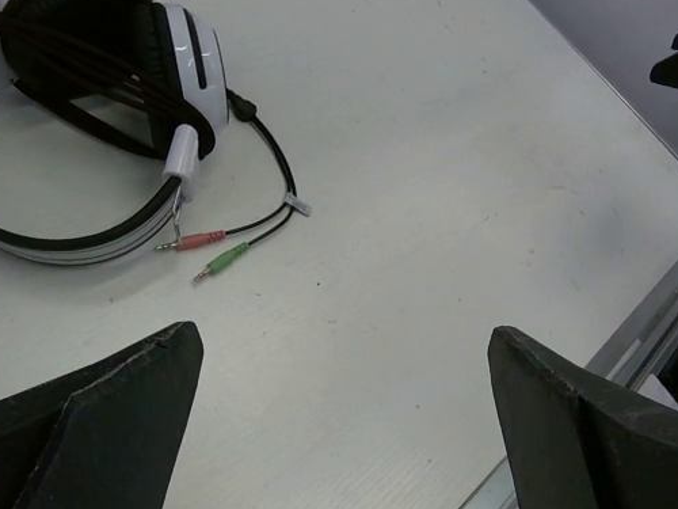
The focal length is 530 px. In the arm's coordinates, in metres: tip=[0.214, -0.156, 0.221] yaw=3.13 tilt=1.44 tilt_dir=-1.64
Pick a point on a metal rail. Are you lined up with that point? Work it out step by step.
Metal rail: pixel (643, 341)
Going straight down, the gripper lands at: (222, 473)
Error right in the image ≈ 0.373 m
Error up in the image ≈ 0.146 m
Image right, in the arm's axes = (cos(yaw), sin(yaw)) = (cos(3.13), sin(3.13)) = (-1.000, 0.012)
Image up, in the arm's axes = (-sin(yaw), cos(yaw)) = (-0.012, -1.000)
Move = error right × image right + error up × image up = 0.373 × (-1.000, 0.012) + 0.146 × (-0.012, -1.000) = (-0.375, -0.142) m
New position = tip + move = (0.214, -0.156) + (-0.375, -0.142) = (-0.161, -0.298) m
Distance to move = √((-0.375)² + (-0.142)²) = 0.401 m
Lined up (within 0.02 m)? 0.401 ≥ 0.02, so no
